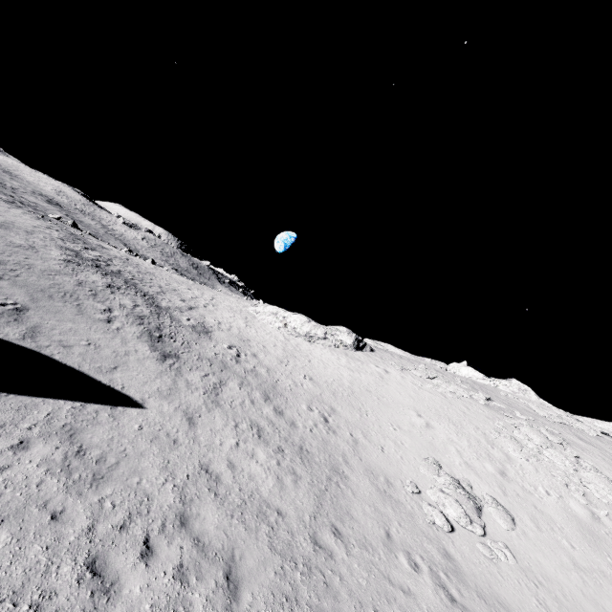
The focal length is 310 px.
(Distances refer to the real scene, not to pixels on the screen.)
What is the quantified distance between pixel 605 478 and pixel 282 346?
79.9ft

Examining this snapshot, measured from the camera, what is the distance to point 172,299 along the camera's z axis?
27.7 metres

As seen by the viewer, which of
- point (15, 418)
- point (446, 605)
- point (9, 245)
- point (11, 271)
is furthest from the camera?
point (9, 245)

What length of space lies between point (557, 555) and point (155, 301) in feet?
90.7

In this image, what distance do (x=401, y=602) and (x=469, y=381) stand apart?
3268 centimetres

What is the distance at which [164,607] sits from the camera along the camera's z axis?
5840 mm

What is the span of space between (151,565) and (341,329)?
49.5 meters

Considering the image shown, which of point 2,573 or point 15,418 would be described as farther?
point 15,418

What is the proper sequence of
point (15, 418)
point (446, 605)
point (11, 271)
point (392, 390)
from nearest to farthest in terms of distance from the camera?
point (15, 418)
point (446, 605)
point (11, 271)
point (392, 390)

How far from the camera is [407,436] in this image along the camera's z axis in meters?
19.0

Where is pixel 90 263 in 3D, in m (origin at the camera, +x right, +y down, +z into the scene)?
(-17.56, -3.47, 24.92)

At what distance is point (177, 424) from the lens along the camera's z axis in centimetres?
1138

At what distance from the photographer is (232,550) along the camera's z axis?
7.67 m

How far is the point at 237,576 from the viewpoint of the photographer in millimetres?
7086

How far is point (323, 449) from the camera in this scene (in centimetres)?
1445

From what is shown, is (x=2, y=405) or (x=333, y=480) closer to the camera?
(x=2, y=405)

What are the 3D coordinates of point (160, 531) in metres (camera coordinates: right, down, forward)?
(-3.46, 5.34, 7.25)

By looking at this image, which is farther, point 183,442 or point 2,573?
point 183,442

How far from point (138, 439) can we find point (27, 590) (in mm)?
4663

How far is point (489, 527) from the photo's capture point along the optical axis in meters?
13.5

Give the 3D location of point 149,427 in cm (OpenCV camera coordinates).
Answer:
(-534, 417, 1046)

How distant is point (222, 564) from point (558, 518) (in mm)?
17946

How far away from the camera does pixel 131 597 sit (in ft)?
18.9
